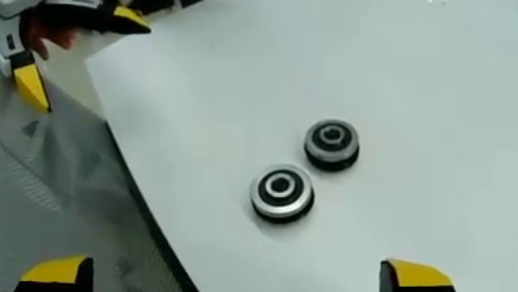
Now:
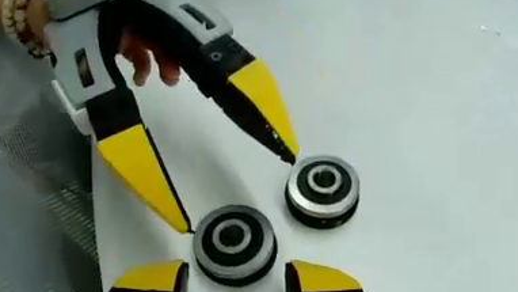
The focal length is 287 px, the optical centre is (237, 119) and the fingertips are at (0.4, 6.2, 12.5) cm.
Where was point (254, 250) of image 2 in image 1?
[298, 193]
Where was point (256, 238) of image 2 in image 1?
[298, 184]
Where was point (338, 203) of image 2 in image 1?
[344, 149]
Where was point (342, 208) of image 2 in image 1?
[348, 153]
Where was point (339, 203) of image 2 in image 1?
[345, 149]
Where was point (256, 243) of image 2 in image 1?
[299, 188]
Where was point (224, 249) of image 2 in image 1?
[276, 194]
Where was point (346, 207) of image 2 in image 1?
[351, 152]
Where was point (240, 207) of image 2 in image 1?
[278, 165]
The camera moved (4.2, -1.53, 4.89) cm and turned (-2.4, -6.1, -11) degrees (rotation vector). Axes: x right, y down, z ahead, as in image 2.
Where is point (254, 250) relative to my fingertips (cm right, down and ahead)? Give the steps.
In image 1: (298, 193)
Lens distortion: small
Without the rotation = (298, 193) rotated by (2.4, 6.1, 11) degrees = (315, 195)
Shift in x = 315 − 254 = 61 px
Pixels from centre = 315 − 237 = 78 px
Depth = (focal length × move right − pixels from centre × move ahead) ÷ shift = (287 × 4.2 − 78 × 4.89) ÷ 61 = (1205.4 − 381.42) ÷ 61 = 823.98 ÷ 61 = 13.5 cm
Right of the camera ≈ 0.9 cm
Down from the camera ≈ 6.7 cm
From the fingertips = (right, down, depth) − fingertips = (0.9, 6.7, 13.5) − (0.4, 6.2, 12.5) = (0.5, 0.5, 1.0) cm
Between the fingers? maybe
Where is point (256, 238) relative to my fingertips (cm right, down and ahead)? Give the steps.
In image 1: (298, 184)
Lens distortion: small
Without the rotation = (298, 184) rotated by (2.4, 6.1, 11) degrees = (317, 187)
Shift in x = 317 − 256 = 61 px
Pixels from centre = 317 − 237 = 80 px
Depth = (focal length × move right − pixels from centre × move ahead) ÷ shift = (287 × 4.2 − 80 × 4.89) ÷ 61 = (1205.4 − 391.2) ÷ 61 = 814.2 ÷ 61 = 13.3 cm
Right of the camera ≈ 1.0 cm
Down from the camera ≈ 5.9 cm
From the fingertips = (right, down, depth) − fingertips = (1.0, 5.9, 13.3) − (0.4, 6.2, 12.5) = (0.6, -0.3, 0.8) cm
Between the fingers? maybe
